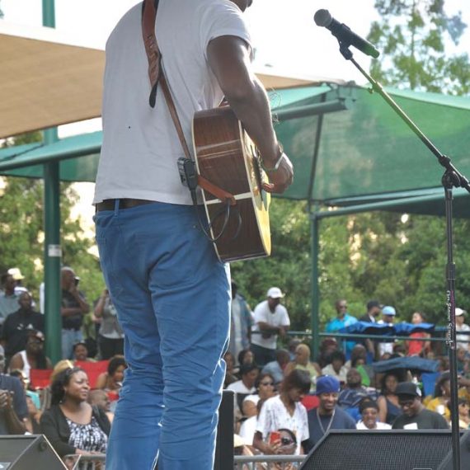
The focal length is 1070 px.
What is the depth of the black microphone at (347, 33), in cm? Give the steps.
Edges: (315, 11), (375, 58)
True span parallel to the image plane ≈ 28.2 cm
Span in the image = √((375 − 315)² + (58 − 11)²) = 76 px
Distance from the camera = focal length × true span / span in the image = 1070 × 28.2 / 76 = 397.0 cm
